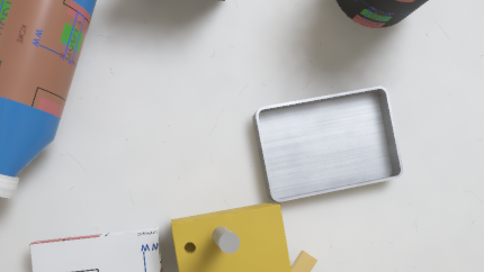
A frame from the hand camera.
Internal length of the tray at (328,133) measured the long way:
4 inches
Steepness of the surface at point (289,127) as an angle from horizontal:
0 degrees
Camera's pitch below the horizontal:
79 degrees
